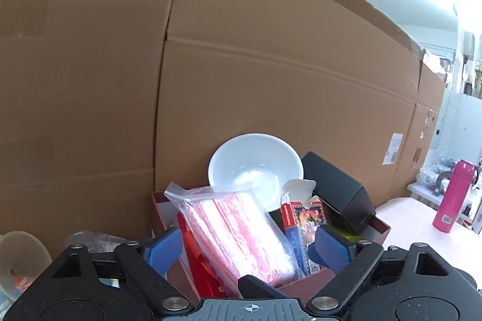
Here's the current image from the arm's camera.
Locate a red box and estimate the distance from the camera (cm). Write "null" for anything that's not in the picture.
(314, 284), 24 cm
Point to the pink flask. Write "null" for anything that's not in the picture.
(452, 200)
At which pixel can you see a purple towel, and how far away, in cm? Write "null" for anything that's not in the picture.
null
